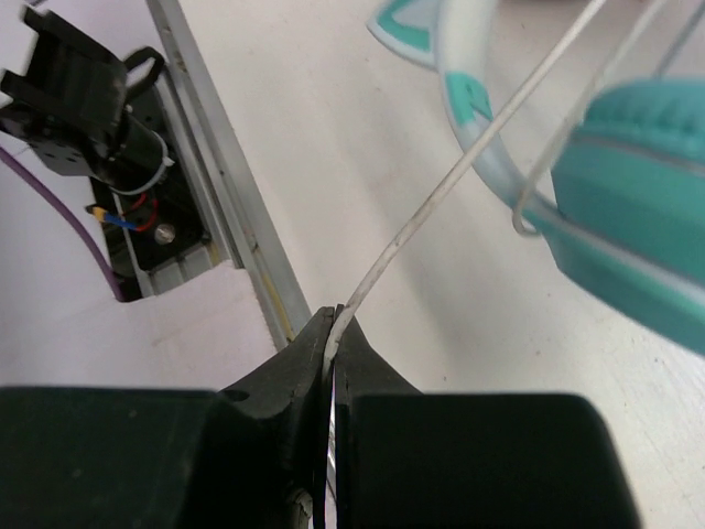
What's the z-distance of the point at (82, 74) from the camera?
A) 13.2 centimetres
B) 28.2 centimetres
B)

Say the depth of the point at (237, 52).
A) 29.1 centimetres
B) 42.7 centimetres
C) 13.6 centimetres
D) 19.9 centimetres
B)

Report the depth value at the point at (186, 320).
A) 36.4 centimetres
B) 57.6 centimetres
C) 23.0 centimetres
A)

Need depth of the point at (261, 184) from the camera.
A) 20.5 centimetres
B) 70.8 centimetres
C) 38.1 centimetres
C)

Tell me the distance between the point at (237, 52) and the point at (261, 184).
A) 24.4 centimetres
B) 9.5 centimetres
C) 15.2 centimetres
C)

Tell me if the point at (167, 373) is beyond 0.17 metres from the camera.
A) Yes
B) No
A)

